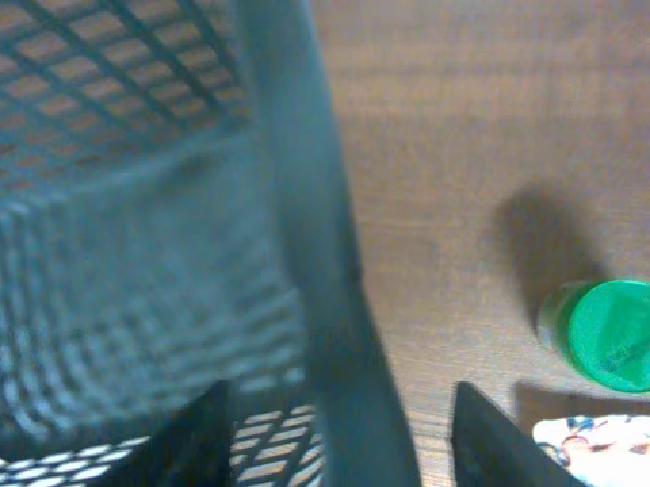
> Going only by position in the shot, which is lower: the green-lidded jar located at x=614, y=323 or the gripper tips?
the gripper tips
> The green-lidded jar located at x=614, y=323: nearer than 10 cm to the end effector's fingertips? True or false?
false
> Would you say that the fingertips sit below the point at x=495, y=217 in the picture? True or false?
true
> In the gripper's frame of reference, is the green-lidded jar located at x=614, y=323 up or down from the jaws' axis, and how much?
down: 7.7 cm
